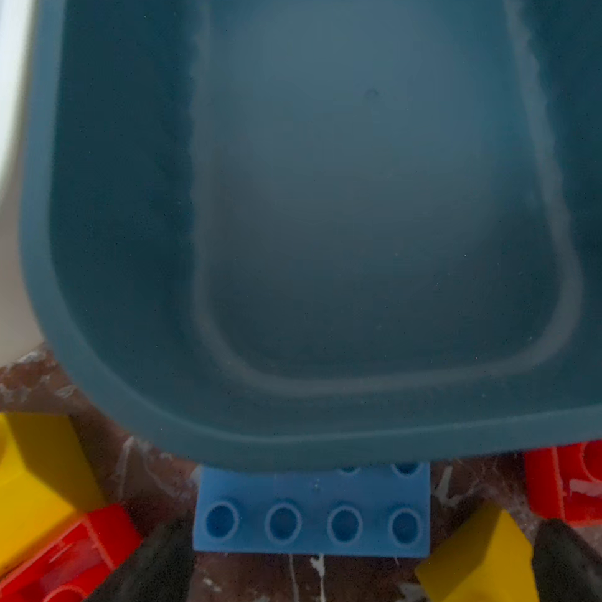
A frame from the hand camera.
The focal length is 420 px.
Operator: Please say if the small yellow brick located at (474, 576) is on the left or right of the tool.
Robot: Right
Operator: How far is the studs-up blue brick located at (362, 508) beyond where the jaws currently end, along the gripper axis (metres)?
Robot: 0.017 metres
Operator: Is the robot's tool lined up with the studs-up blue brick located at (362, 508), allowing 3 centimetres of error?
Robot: Yes
